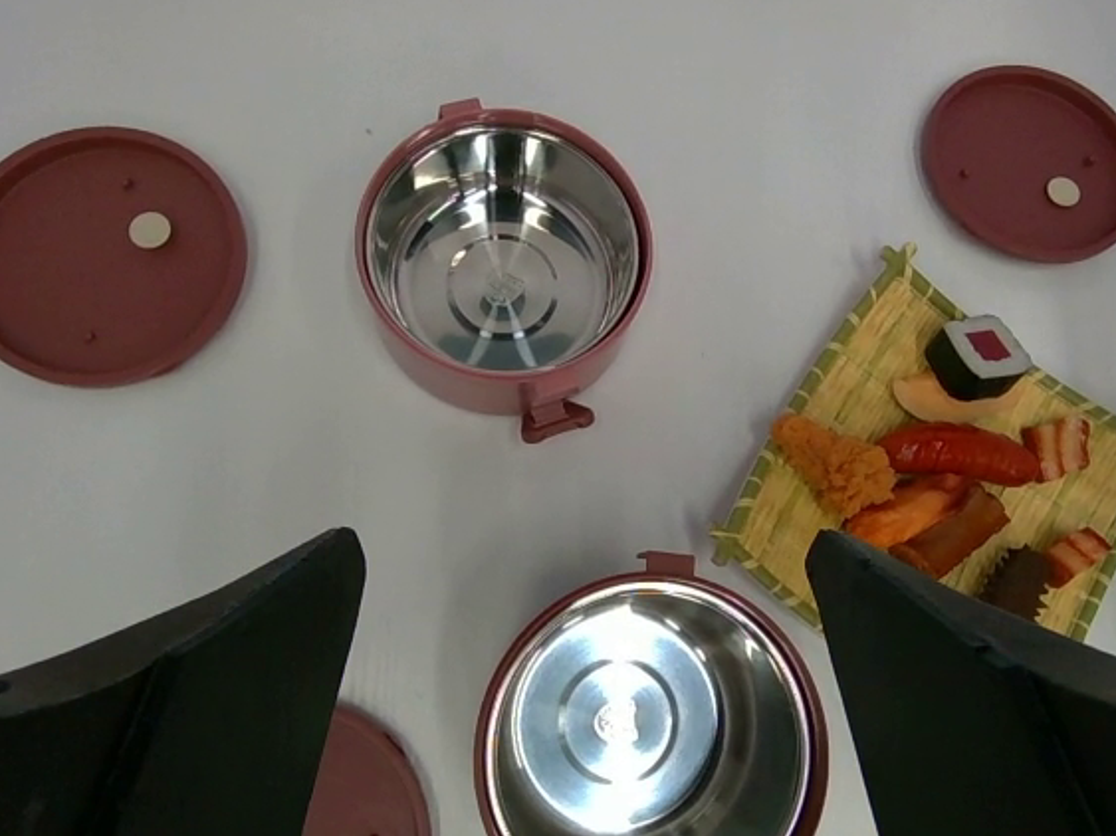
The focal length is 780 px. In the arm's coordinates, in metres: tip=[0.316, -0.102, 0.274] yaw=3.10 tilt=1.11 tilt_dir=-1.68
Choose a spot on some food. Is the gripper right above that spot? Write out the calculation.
Food: pixel (843, 468)
Going straight down, the gripper lands at: (525, 611)
Gap right in the picture ≈ 0.160 m
Gap up in the picture ≈ 0.075 m
Picture right, in the arm's axes = (cos(yaw), sin(yaw)) = (cos(3.10), sin(3.10)) = (-0.999, 0.042)
Picture up, in the arm's axes = (-sin(yaw), cos(yaw)) = (-0.042, -0.999)
Move = gap right * picture right + gap up * picture up = 0.160 * (-0.999, 0.042) + 0.075 * (-0.042, -0.999) = (-0.163, -0.068) m
New position = tip + move = (0.316, -0.102) + (-0.163, -0.068) = (0.153, -0.170) m
Length of the move = sqrt((-0.163)^2 + (-0.068)^2) = 0.177 m
Lined up (within 0.02 m)? 0.177 >= 0.02, so no
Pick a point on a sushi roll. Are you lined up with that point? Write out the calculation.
Sushi roll: pixel (976, 357)
Going straight down, the gripper lands at: (525, 611)
Gap right in the picture ≈ 0.237 m
Gap up in the picture ≈ 0.138 m
Picture right, in the arm's axes = (cos(yaw), sin(yaw)) = (cos(3.10), sin(3.10)) = (-0.999, 0.042)
Picture up, in the arm's axes = (-sin(yaw), cos(yaw)) = (-0.042, -0.999)
Move = gap right * picture right + gap up * picture up = 0.237 * (-0.999, 0.042) + 0.138 * (-0.042, -0.999) = (-0.243, -0.128) m
New position = tip + move = (0.316, -0.102) + (-0.243, -0.128) = (0.073, -0.230) m
Length of the move = sqrt((-0.243)^2 + (-0.128)^2) = 0.275 m
Lined up (within 0.02 m)? 0.275 >= 0.02, so no
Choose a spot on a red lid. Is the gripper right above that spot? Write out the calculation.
Red lid: pixel (104, 234)
Going straight down, the gripper lands at: (525, 611)
Gap right in the picture ≈ -0.233 m
Gap up in the picture ≈ 0.192 m
Picture right, in the arm's axes = (cos(yaw), sin(yaw)) = (cos(3.10), sin(3.10)) = (-0.999, 0.042)
Picture up, in the arm's axes = (-sin(yaw), cos(yaw)) = (-0.042, -0.999)
Move = gap right * picture right + gap up * picture up = -0.233 * (-0.999, 0.042) + 0.192 * (-0.042, -0.999) = (0.225, -0.202) m
New position = tip + move = (0.316, -0.102) + (0.225, -0.202) = (0.541, -0.304) m
Length of the move = sqrt(0.225^2 + (-0.202)^2) = 0.302 m
Lined up (within 0.02 m)? 0.302 >= 0.02, so no
